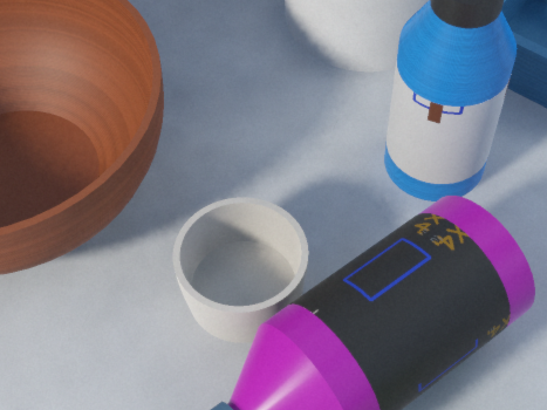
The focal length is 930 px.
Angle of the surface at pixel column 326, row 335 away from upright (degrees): 89°
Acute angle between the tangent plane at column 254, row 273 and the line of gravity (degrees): 90°
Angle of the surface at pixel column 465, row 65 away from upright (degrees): 28°
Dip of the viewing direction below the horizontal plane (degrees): 55°
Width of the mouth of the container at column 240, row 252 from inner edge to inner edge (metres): 0.054 metres
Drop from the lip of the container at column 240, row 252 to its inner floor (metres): 0.029 metres
